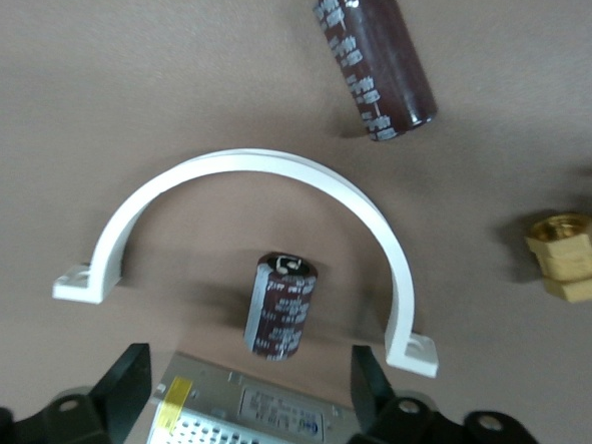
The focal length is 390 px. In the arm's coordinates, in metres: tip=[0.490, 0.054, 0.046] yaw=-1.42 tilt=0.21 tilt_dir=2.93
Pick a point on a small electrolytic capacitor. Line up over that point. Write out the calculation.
Small electrolytic capacitor: at (281, 305)
Spot straight below the gripper: (257, 336)
Gap right in the image ≈ 0.013 m
Gap up in the image ≈ 0.018 m
Image right, in the arm's axes = (cos(yaw), sin(yaw)) = (cos(-1.42), sin(-1.42)) = (0.150, -0.989)
Image up, in the arm's axes = (-sin(yaw), cos(yaw)) = (0.989, 0.150)
Move = gap right * image right + gap up * image up = 0.013 * (0.150, -0.989) + 0.018 * (0.989, 0.150) = (0.020, -0.010) m
New position = tip + move = (0.490, 0.054) + (0.020, -0.010) = (0.510, 0.044) m
Length of the move = sqrt(0.020^2 + (-0.010)^2) = 0.022 m
Lined up to begin with (within 0.02 m)? 0.022 >= 0.02, so no
